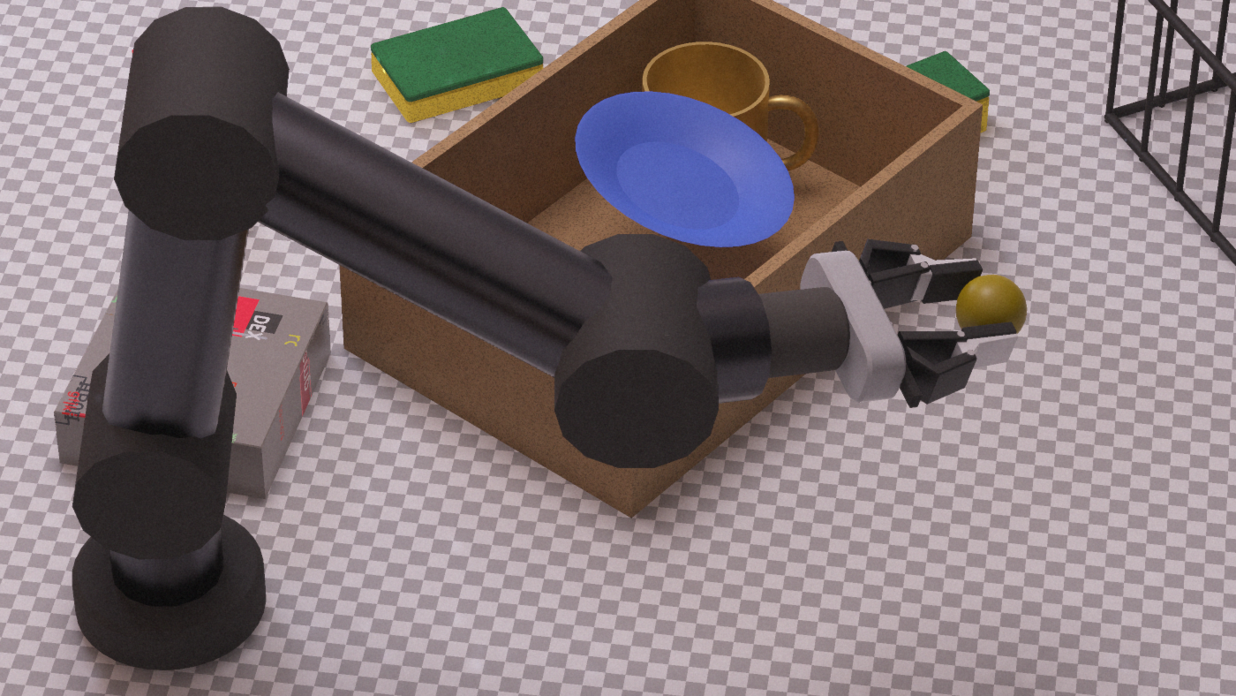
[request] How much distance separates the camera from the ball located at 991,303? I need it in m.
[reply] 2.33 meters
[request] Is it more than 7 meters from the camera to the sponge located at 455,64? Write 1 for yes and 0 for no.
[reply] 0
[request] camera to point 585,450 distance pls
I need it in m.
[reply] 2.25 meters
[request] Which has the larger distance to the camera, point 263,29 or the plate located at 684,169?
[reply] The plate located at 684,169
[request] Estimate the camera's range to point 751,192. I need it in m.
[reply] 2.70 meters
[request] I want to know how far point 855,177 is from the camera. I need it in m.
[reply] 2.83 meters
